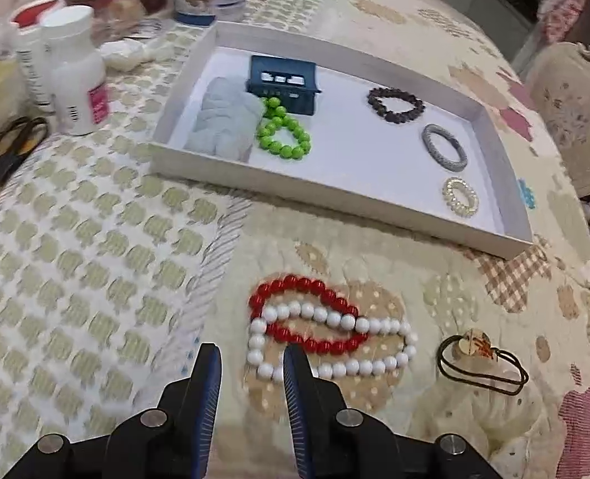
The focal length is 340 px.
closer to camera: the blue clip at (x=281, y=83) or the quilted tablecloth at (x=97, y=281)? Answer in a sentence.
When the blue clip at (x=281, y=83) and the quilted tablecloth at (x=97, y=281) are compared by distance to the camera, the closer is the quilted tablecloth.

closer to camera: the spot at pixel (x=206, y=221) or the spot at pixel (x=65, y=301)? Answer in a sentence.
When the spot at pixel (x=206, y=221) and the spot at pixel (x=65, y=301) are compared by distance to the camera, the closer is the spot at pixel (x=65, y=301).

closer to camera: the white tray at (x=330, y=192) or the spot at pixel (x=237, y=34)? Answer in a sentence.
When the white tray at (x=330, y=192) and the spot at pixel (x=237, y=34) are compared by distance to the camera, the closer is the white tray at (x=330, y=192).

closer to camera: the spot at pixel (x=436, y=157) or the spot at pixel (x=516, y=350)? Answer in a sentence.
When the spot at pixel (x=436, y=157) and the spot at pixel (x=516, y=350) are compared by distance to the camera, the closer is the spot at pixel (x=516, y=350).

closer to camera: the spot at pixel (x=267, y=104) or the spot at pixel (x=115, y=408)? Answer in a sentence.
When the spot at pixel (x=267, y=104) and the spot at pixel (x=115, y=408) are compared by distance to the camera, the closer is the spot at pixel (x=115, y=408).

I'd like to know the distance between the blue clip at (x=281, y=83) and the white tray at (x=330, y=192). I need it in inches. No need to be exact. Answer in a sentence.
The estimated distance from the white tray at (x=330, y=192) to the blue clip at (x=281, y=83) is 5 in.

